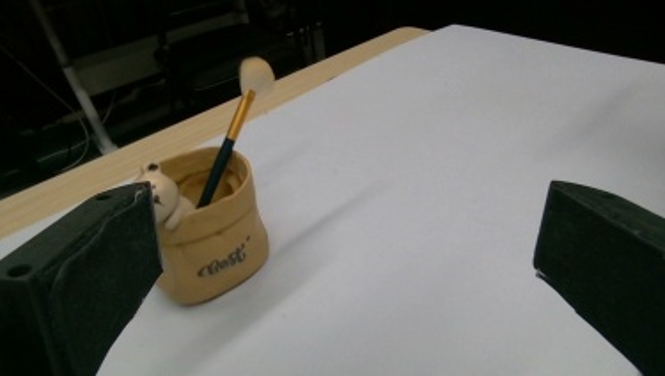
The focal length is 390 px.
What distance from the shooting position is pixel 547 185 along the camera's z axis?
333 millimetres

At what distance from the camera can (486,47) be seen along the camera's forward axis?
58.8cm

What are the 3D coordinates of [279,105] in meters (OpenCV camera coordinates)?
(-0.069, -0.107, 0.496)

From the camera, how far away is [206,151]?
0.263 metres

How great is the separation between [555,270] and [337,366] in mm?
161

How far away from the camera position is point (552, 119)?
41.6 cm

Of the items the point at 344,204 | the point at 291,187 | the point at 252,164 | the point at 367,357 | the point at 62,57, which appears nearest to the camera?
the point at 367,357

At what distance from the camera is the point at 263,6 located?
173.9 cm

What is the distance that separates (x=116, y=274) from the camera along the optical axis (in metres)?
0.073

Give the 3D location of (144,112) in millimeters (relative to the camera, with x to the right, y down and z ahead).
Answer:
(-903, -362, 1810)

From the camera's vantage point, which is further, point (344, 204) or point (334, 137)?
point (334, 137)

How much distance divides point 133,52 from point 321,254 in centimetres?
152.4

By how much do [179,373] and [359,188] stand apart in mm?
197

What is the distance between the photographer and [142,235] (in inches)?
3.28

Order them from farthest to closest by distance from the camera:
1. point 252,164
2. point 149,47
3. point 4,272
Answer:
point 149,47
point 252,164
point 4,272

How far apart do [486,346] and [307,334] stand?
105 millimetres

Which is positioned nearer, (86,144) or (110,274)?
(110,274)

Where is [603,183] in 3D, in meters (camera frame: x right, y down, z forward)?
(0.230, -0.004, 0.331)

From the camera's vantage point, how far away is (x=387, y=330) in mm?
233

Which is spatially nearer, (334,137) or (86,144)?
(334,137)

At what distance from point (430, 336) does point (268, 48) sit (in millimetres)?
1174

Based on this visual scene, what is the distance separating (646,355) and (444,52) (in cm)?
56.9

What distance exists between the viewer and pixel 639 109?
1.396 ft
